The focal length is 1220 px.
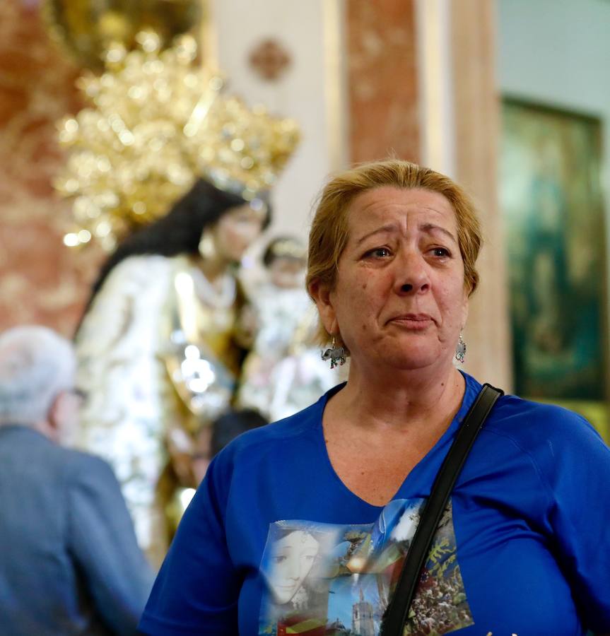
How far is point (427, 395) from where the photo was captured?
2020 mm

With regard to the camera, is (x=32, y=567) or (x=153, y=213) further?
(x=153, y=213)

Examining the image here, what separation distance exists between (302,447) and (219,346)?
365 cm

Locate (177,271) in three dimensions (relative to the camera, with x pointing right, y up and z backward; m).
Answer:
(-0.58, 0.21, -5.59)

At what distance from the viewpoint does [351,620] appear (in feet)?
5.98

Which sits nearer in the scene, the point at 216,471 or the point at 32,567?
the point at 216,471

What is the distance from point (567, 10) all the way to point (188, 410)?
7.32 m

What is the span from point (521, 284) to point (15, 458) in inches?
335

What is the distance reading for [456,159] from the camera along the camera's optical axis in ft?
25.2

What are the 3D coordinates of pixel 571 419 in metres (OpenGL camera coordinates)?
(0.41, -0.16, -1.89)

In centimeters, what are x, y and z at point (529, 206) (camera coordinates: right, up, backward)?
(206, 103, -1127)

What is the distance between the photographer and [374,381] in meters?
2.03

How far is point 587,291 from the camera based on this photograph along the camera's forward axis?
11461 mm

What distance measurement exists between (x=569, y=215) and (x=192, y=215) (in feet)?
21.6

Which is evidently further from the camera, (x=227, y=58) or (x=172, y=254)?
(x=227, y=58)

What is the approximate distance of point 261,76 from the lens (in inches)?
316

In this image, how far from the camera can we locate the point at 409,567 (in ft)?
5.92

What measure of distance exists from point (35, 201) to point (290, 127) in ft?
6.78

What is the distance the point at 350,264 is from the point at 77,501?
1229 mm

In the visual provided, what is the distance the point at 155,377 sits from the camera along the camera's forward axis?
5387mm

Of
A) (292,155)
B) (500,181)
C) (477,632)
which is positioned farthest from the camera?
(500,181)

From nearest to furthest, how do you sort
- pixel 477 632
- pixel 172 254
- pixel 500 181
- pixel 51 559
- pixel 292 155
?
1. pixel 477 632
2. pixel 51 559
3. pixel 172 254
4. pixel 292 155
5. pixel 500 181

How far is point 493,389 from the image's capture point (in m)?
2.04
